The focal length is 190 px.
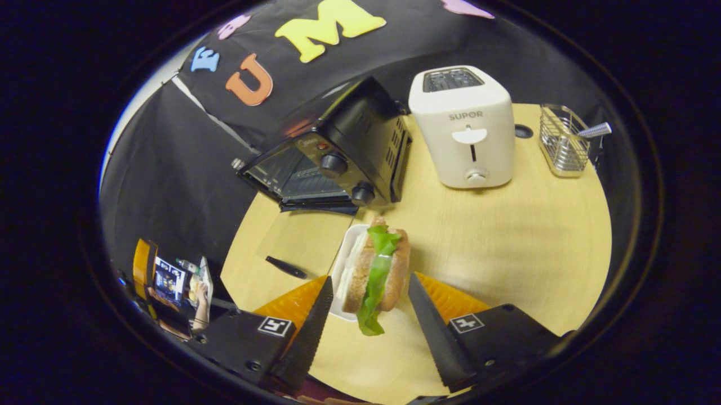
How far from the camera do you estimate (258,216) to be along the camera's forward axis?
63.2 cm

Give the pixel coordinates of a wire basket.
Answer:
(563, 141)

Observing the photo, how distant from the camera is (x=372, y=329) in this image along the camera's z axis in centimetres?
11.9

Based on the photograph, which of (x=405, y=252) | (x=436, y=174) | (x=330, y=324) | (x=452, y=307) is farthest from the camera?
(x=436, y=174)

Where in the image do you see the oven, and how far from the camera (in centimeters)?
(343,141), 19.8 centimeters

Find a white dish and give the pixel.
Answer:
(342, 264)

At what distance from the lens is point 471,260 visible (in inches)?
7.29

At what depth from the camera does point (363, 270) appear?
0.429ft

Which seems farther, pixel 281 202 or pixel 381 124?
pixel 281 202

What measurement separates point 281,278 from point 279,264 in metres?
0.075

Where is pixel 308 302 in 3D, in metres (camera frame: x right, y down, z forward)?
(-0.033, 0.068, 0.094)

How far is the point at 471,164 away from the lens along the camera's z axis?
0.620 feet

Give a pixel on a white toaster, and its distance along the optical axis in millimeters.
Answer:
(464, 126), 150 millimeters

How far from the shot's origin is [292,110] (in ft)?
2.104

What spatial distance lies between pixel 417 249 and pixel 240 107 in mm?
1062

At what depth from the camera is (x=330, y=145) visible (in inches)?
7.51

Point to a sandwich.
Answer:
[377,270]

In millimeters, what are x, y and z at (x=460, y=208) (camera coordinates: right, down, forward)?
(142, 3, 235)

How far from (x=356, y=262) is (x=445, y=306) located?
0.253 ft

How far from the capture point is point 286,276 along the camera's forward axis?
1.118 ft

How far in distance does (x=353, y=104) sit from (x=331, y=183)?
0.646 ft

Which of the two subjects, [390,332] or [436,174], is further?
[436,174]
